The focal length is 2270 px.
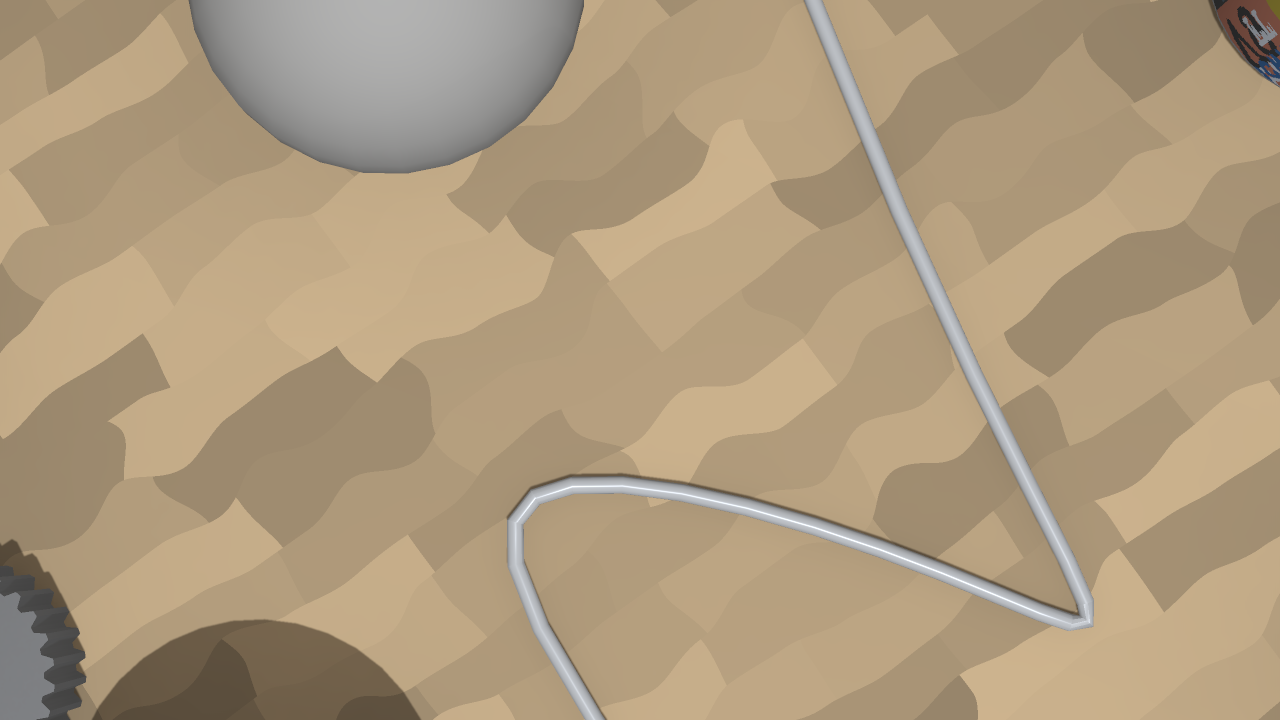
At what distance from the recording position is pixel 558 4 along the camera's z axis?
1.208ft

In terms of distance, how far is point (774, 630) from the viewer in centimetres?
40.7

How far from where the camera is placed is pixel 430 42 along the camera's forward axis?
35.4cm

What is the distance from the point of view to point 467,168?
1.357 feet

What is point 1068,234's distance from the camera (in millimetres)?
413

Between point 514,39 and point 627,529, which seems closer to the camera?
point 514,39

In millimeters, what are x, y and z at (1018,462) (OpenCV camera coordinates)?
(68, 18, 406)

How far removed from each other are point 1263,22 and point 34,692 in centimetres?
23.9

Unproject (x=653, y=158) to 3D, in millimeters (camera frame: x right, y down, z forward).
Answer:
(2, -37, 414)

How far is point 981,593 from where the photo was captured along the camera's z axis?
1.329ft

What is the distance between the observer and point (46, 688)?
1.262ft

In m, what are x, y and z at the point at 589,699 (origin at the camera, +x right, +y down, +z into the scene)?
(-0.009, 0.060, 0.404)

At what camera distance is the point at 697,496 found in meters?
0.406

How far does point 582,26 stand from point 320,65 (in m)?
0.073

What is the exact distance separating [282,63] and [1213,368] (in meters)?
0.176

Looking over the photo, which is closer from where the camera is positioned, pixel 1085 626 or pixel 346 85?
pixel 346 85

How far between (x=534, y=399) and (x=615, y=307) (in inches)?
0.87

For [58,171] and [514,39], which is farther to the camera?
[58,171]

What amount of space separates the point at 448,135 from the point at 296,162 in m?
0.055

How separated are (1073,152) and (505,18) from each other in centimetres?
11.5

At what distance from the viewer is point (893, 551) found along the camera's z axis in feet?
1.330
